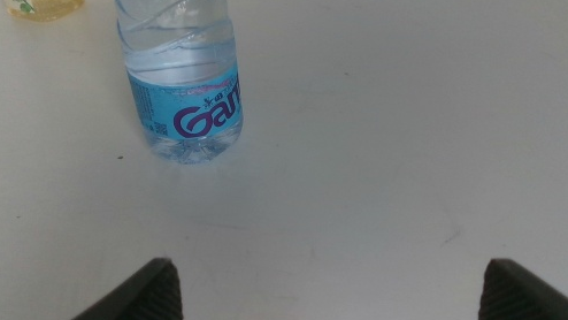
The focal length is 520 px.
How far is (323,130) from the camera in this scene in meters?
0.371

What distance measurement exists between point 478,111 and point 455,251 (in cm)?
14.4

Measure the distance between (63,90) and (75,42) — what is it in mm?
81

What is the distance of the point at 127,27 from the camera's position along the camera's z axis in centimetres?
28.1

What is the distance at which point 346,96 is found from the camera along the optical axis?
40.6 centimetres

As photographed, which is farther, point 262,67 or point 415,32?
point 415,32

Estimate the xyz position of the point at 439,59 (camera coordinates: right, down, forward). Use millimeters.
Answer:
(136, -88, 449)

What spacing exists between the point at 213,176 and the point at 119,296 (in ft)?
0.788

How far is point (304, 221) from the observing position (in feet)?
1.002

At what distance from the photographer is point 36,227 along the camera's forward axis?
305 millimetres

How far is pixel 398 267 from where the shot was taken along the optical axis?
0.915 ft

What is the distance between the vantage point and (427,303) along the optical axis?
0.262 meters

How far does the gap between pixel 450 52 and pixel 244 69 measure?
18.3 cm

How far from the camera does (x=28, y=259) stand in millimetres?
287

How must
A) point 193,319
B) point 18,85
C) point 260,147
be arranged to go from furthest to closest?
point 18,85 → point 260,147 → point 193,319

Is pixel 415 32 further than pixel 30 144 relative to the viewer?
Yes

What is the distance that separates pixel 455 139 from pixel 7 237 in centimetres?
28.8

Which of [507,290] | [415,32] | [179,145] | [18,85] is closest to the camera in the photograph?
[507,290]

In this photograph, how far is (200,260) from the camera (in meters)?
0.284

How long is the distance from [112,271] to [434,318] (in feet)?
0.550

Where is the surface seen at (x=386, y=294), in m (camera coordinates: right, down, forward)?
(0.053, 0.069, 0.266)

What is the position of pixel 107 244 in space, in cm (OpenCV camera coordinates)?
(-9.8, 4.7, 29.5)

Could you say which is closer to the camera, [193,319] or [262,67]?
[193,319]
